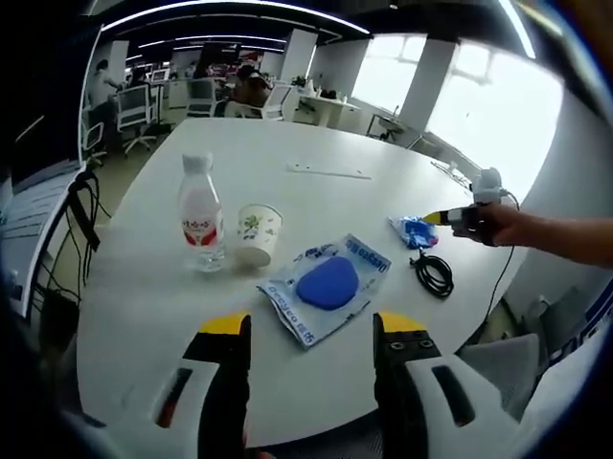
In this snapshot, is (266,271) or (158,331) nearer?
(158,331)

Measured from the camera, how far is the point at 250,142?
654 millimetres

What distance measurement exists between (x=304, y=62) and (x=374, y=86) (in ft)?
8.139

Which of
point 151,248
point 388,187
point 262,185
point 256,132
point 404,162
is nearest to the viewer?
point 151,248

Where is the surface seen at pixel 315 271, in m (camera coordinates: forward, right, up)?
(0.305, 0.004, -0.066)

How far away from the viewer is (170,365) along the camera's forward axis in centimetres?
14.8

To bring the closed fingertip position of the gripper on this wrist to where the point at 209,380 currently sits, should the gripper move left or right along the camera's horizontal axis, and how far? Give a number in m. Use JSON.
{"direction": "left", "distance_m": 0.035}

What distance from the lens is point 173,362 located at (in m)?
0.153

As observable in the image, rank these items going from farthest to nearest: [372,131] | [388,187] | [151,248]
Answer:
[372,131] > [388,187] > [151,248]

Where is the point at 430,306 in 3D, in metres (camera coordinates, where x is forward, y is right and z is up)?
(0.312, 0.221, -0.148)

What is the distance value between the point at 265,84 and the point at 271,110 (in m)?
0.360

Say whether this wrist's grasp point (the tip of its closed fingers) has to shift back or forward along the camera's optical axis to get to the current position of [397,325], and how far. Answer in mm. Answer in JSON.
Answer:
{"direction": "back", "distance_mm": 33}

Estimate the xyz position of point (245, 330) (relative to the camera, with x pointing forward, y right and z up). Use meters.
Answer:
(0.095, -0.036, -0.056)

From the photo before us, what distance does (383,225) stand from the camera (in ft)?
1.531

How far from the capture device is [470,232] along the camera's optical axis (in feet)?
1.005

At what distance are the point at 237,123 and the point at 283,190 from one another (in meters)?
0.593

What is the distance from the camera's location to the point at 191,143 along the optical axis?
1.838ft

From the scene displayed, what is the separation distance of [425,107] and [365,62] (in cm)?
232.4

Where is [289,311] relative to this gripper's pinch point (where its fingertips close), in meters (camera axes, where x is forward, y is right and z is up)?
(0.116, -0.027, -0.056)

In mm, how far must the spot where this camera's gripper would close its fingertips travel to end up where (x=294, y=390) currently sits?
147

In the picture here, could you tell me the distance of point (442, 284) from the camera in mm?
354

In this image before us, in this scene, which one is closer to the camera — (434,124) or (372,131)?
(434,124)

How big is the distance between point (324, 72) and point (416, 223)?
6338 mm

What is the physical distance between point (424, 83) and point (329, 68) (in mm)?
3632

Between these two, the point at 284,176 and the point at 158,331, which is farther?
the point at 284,176

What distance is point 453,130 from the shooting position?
2063 mm

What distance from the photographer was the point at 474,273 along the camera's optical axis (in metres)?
0.425
